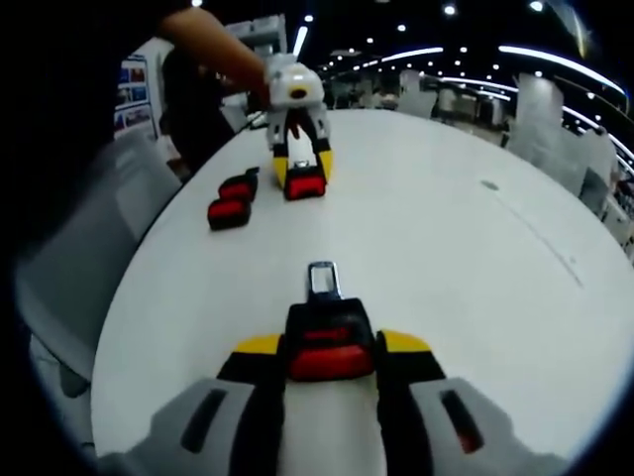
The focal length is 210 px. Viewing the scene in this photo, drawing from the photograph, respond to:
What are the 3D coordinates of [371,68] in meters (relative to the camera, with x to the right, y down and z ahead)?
(1.352, -4.856, 4.220)

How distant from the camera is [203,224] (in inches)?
9.75

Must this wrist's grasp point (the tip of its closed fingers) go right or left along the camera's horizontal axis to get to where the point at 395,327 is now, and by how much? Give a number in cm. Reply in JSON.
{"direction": "right", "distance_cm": 4.6}

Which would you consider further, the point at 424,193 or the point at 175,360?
the point at 424,193

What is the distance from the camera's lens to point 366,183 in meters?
0.30

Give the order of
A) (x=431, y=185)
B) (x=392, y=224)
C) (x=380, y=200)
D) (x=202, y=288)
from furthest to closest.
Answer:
(x=431, y=185)
(x=380, y=200)
(x=392, y=224)
(x=202, y=288)

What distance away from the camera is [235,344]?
0.412 ft

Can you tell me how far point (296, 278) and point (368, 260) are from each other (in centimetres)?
6.4

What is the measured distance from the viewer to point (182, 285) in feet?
0.55

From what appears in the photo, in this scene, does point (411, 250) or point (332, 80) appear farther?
point (332, 80)

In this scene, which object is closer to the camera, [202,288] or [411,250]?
[202,288]

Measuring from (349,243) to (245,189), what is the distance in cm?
15.9

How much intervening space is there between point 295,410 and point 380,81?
6502mm

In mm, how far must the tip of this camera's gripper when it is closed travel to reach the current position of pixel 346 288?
47

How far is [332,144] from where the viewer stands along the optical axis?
0.51 metres

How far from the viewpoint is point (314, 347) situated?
3.89 inches

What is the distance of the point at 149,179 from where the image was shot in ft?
1.01

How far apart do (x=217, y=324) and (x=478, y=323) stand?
20.4 centimetres

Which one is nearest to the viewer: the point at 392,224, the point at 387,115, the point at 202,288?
the point at 202,288

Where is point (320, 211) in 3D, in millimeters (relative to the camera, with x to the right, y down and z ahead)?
(-4, -37, 248)

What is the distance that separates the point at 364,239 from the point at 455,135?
84.0 cm

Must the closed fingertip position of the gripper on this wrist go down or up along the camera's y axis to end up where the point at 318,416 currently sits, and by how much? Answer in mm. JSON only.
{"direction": "down", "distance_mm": 37}

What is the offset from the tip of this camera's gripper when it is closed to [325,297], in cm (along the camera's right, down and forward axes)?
(-0.3, -2.5, 1.3)

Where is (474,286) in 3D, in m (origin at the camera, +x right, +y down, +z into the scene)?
(0.135, 0.039, 0.149)

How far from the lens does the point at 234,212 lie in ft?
0.72

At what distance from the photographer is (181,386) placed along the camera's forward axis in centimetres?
9.4

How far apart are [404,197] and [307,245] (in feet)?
0.51
